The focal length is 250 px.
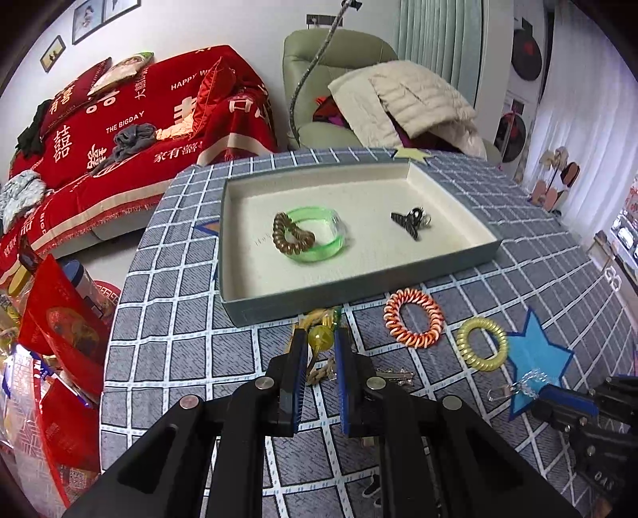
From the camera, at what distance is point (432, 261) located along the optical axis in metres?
0.199

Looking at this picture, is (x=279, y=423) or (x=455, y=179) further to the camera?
(x=455, y=179)

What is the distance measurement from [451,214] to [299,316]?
24.9 centimetres

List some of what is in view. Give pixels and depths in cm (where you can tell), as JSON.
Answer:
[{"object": "brown coil hair tie", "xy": [288, 238]}, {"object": "grey grid-patterned tablecloth", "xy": [179, 279], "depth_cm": 22.4}, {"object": "green translucent bangle", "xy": [319, 238]}]

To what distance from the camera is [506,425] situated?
0.408 ft

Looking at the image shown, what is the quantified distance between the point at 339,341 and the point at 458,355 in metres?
0.129

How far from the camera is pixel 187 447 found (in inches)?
1.87

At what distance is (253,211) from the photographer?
299mm

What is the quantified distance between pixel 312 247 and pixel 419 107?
2.155ft

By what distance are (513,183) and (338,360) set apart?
62.3 centimetres

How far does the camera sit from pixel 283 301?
0.178 metres

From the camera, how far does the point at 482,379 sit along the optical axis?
15.5 centimetres

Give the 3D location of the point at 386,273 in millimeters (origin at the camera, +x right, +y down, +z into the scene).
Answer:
(51, 1, 190)

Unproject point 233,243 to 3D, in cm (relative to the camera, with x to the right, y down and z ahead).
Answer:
(-9.5, -3.1, 24.9)

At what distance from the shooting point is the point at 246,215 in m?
0.293

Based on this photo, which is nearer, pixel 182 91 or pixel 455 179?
pixel 455 179

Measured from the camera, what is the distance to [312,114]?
0.933 metres

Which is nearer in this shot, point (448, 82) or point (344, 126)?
point (344, 126)
